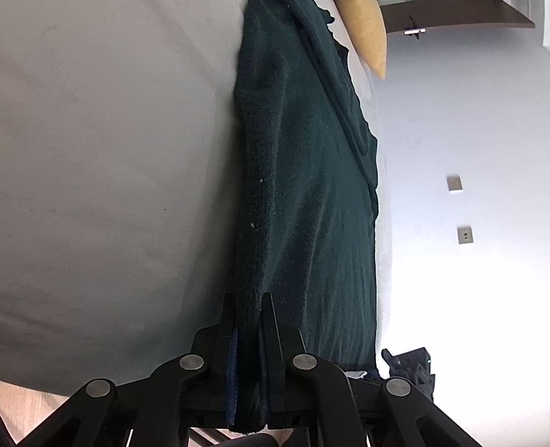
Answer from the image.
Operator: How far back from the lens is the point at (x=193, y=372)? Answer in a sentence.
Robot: Seen from the camera, the point at (x=193, y=372) lies at a depth of 7.4 centimeters.
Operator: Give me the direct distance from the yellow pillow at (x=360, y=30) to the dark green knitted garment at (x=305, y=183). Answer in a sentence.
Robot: The direct distance between the yellow pillow at (x=360, y=30) and the dark green knitted garment at (x=305, y=183) works out to 88.2 centimeters.
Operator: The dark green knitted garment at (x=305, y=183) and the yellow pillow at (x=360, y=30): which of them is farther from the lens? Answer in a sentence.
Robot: Between the dark green knitted garment at (x=305, y=183) and the yellow pillow at (x=360, y=30), the greater distance from the camera belongs to the yellow pillow.
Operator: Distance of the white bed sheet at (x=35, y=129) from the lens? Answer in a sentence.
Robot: From the viewpoint of this photo, the white bed sheet at (x=35, y=129) is 6.3 centimeters away.
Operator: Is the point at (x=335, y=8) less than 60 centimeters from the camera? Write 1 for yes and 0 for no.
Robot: 0
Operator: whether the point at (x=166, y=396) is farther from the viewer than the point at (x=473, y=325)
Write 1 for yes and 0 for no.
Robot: 0
